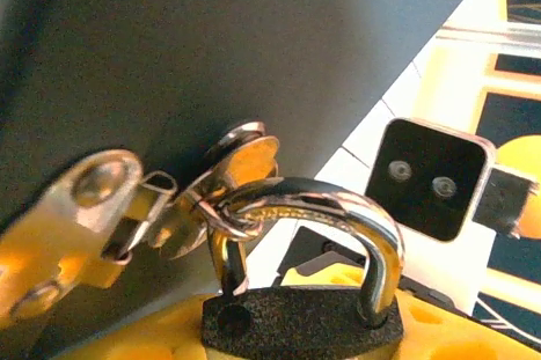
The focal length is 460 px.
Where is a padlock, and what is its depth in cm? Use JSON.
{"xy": [283, 345], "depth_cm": 6.2}
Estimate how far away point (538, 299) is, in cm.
72.9
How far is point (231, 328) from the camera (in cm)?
6.4
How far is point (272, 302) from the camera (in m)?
0.07
